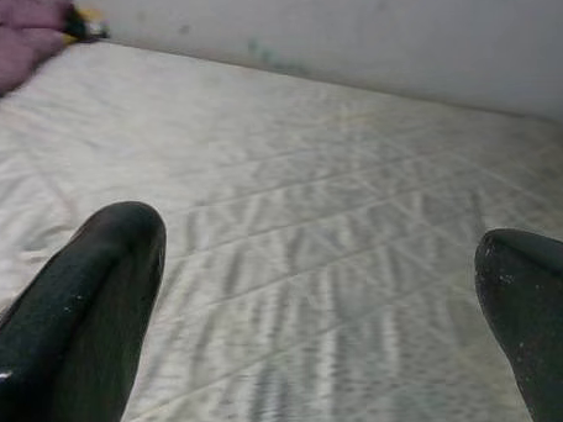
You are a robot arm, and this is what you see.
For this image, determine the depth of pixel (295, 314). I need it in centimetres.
~60.1 cm

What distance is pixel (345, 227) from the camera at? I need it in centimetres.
~76.6 cm

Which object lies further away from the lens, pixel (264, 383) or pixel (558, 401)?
Pixel (264, 383)

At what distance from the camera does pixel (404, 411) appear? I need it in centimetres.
~51.0 cm

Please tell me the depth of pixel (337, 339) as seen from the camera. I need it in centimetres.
~57.7 cm

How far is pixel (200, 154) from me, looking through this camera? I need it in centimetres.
~89.6 cm

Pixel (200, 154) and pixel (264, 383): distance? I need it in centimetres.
~48.7 cm

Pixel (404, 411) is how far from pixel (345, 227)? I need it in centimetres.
~31.5 cm

